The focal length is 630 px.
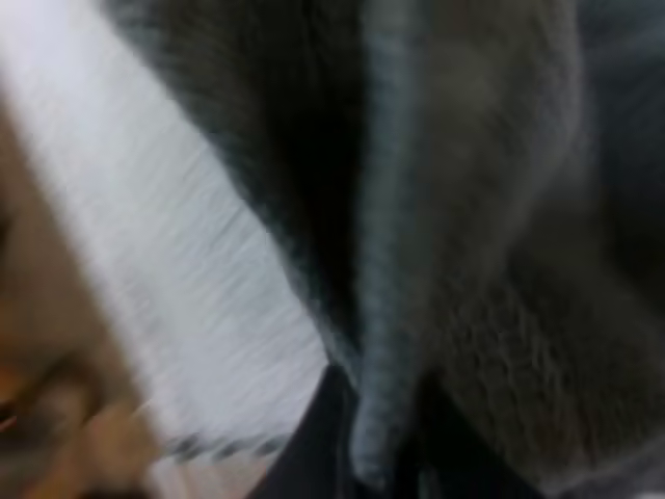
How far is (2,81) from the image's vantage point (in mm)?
186
